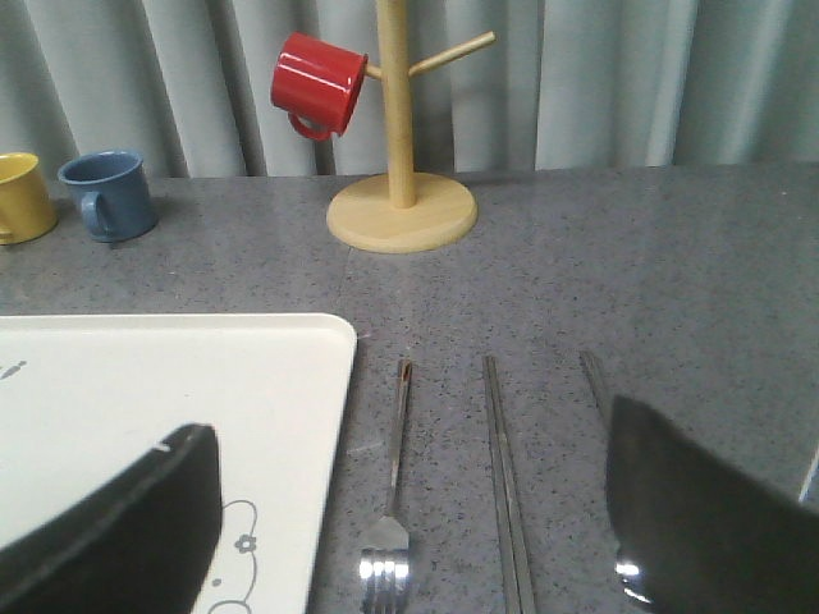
Any idea how far the yellow mug @ [27, 210] is from the fork @ [385, 543]? Tell me briefly.
Roughly 0.499 metres.

How long do you think the blue mug @ [106, 182] is? Answer in a sentence.
It's 0.094 metres long.

Quick check: how far is the wooden mug tree @ [399, 211] from the red mug @ [316, 76]? Tell me briefly.
~0.151 metres

The wooden mug tree @ [399, 211] and the fork @ [385, 543]: which of them is farther from the lens? Answer in a sentence.
My answer is the wooden mug tree.

the red mug @ [316, 76] broader than 0.033 metres
Reply YES or NO.
YES.

How far is the blue mug @ [106, 182] from where the picture was taken? Answer in a sentence.
Its depth is about 0.576 metres.

